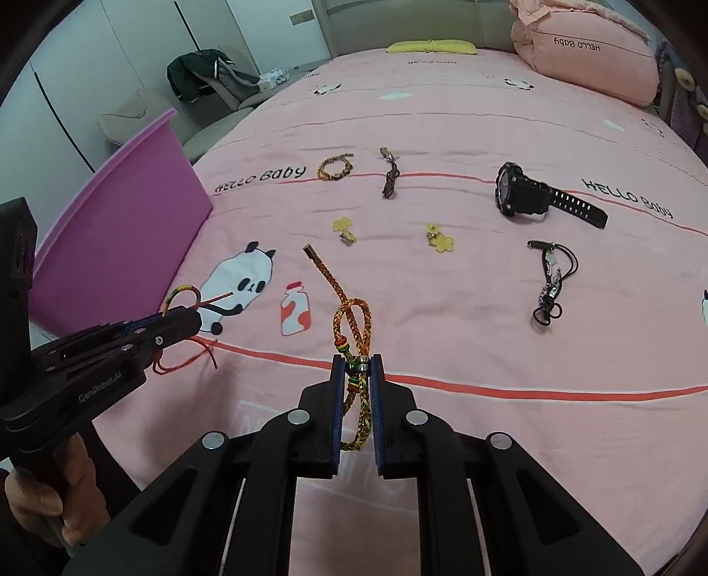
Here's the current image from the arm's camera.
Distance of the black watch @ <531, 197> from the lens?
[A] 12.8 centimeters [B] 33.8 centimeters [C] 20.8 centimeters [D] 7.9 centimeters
[C]
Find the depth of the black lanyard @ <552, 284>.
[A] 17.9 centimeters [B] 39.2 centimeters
[A]
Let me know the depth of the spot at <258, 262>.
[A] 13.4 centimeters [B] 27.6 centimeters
[B]
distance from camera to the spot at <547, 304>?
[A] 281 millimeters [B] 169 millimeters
[B]
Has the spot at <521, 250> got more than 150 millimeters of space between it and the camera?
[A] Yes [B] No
[A]
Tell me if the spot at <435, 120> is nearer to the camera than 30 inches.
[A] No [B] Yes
[B]
